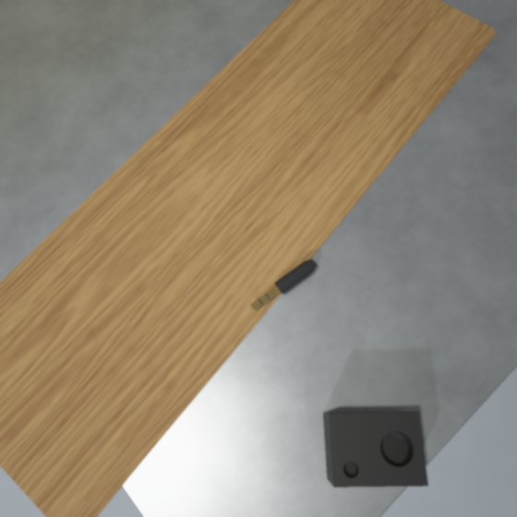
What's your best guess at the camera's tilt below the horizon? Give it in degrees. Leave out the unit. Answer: 70
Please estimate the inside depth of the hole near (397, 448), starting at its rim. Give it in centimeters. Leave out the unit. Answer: 1.4
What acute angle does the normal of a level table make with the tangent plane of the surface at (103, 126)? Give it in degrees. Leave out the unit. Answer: 90
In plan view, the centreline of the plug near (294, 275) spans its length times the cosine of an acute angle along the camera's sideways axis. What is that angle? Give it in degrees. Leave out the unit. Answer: 36
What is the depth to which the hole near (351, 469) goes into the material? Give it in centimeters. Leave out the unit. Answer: 1.0
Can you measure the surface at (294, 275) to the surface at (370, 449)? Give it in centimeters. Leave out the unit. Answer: 15.0
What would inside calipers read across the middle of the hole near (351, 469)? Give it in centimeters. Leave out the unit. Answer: 1.1
